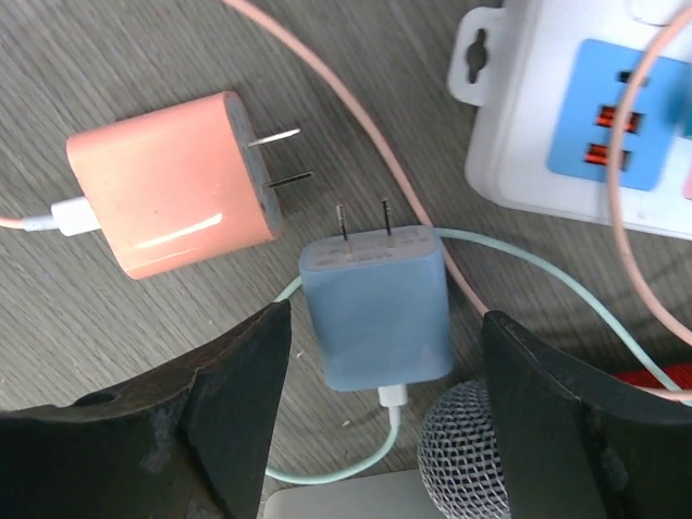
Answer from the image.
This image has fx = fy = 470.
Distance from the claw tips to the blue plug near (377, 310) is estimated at 0.016 m.
